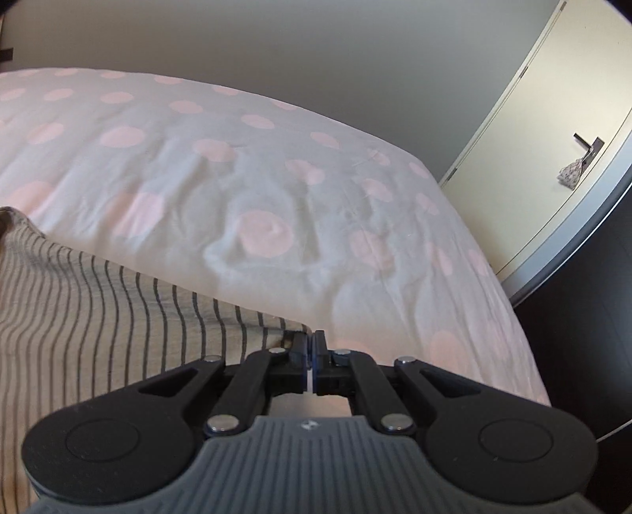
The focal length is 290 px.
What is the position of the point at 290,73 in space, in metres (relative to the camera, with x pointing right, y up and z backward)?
(-0.071, 0.809, -1.026)

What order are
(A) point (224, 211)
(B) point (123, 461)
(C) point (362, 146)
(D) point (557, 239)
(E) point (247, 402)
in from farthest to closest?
(D) point (557, 239) > (C) point (362, 146) > (A) point (224, 211) > (E) point (247, 402) > (B) point (123, 461)

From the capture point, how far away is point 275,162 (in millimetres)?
429

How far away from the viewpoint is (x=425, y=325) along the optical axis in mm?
332

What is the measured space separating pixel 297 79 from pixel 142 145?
3.149 feet

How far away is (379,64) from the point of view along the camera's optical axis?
40.09 inches

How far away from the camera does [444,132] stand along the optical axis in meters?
1.277

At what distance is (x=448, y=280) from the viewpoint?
1.370 ft

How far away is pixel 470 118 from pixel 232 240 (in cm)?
149.4

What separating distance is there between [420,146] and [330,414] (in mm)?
1456

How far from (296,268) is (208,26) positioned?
1139mm

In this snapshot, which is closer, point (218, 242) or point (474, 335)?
point (218, 242)

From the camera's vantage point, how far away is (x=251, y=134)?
1.514ft

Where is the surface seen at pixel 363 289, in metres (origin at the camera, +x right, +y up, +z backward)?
(0.061, -0.019, -0.328)

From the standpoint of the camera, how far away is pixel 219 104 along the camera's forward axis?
505 millimetres

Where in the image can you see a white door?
[553, 138]

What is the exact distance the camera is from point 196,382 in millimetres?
75

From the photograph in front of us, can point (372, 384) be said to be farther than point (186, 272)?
No
